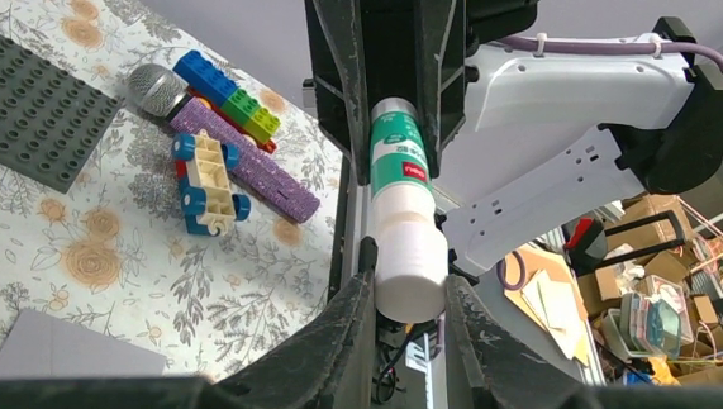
Give me the range from the camera to the spot at (80, 171). Give it in cm.
51.1 centimeters.
Compute the depth of the spot at (589, 63) in camera coordinates. Give it in cm.
38.5 centimeters.
What depth does the camera see the spot at (247, 191) at (cm)?
64.0 centimeters.
What is the direct line distance between the spot at (247, 191) and the spot at (80, 171) (cm)?
17.7 centimeters.
The spot at (605, 175) and the spot at (571, 61): which one is nearer to the camera?
The spot at (571, 61).
